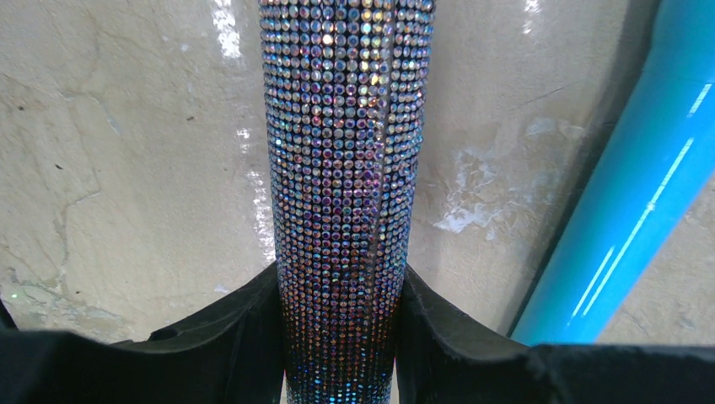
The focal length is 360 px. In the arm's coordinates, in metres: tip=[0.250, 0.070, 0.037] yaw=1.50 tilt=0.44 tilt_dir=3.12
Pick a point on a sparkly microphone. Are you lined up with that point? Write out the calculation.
Sparkly microphone: at (346, 46)
Going straight down, the gripper lands at: (343, 264)
Gap right in the image: about 0.005 m
Gap up in the image: about 0.081 m
Image right, in the arm's axes = (cos(yaw), sin(yaw)) = (cos(1.50), sin(1.50)) = (0.071, 0.997)
Image up, in the arm's axes = (-sin(yaw), cos(yaw)) = (-0.997, 0.071)
Move = gap right * image right + gap up * image up = 0.005 * (0.071, 0.997) + 0.081 * (-0.997, 0.071) = (-0.080, 0.011) m
Target = tip + move = (0.250, 0.070) + (-0.080, 0.011) = (0.170, 0.081) m
Distance to move = sqrt((-0.080)^2 + 0.011^2) = 0.081 m
Lined up (within 0.02 m)? 0.081 >= 0.02, so no
